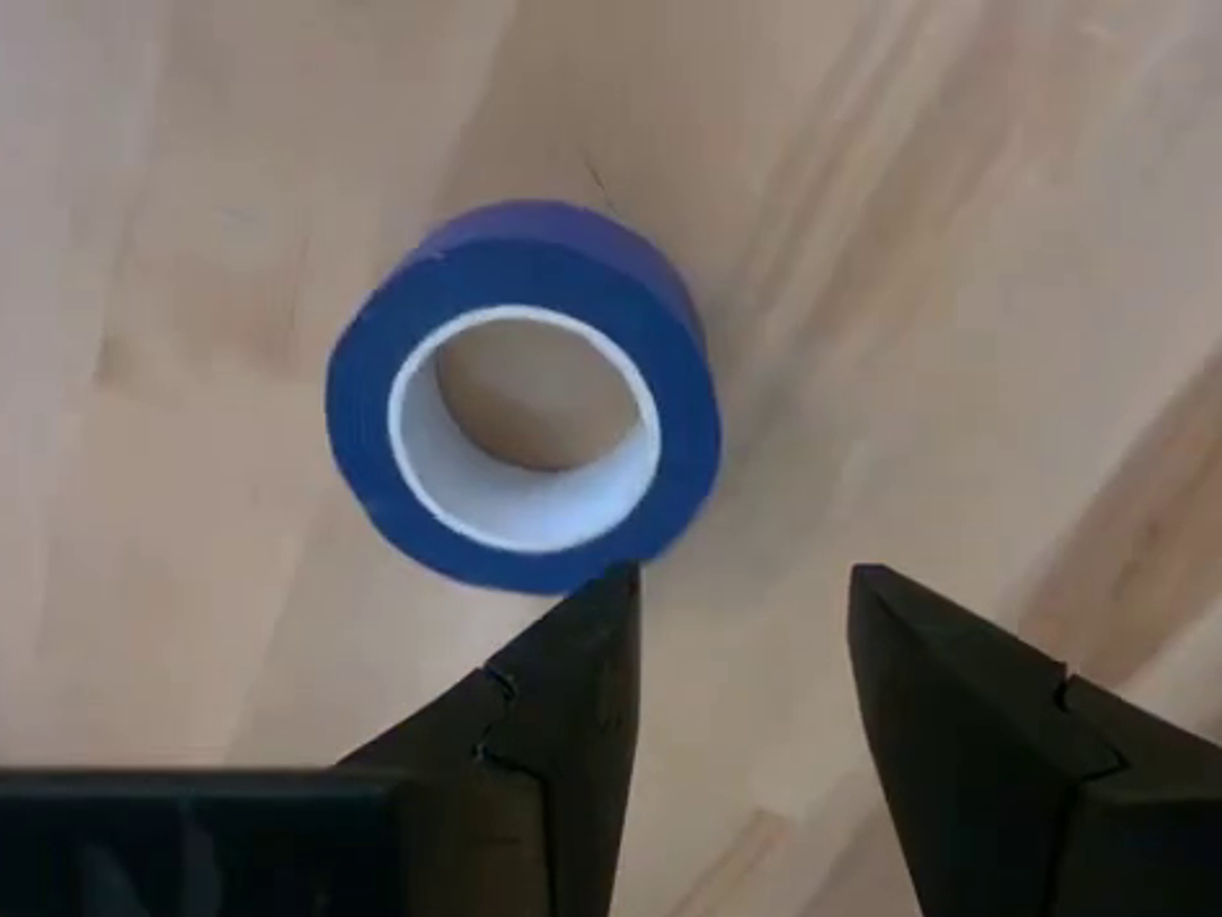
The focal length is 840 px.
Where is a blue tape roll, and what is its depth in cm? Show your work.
Location: (515, 528)
Edge pixels: (337, 462), (700, 341)
Size in pixels = sqrt((700 - 337)**2 + (462 - 341)**2) = 383 px
Real size ~ 5.8 cm
Distance = focal length * real size / size in pixels = 840 * 5.8 / 383 = 12.7 cm
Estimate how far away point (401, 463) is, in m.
0.13
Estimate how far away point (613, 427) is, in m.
0.15
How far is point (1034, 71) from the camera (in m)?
0.13
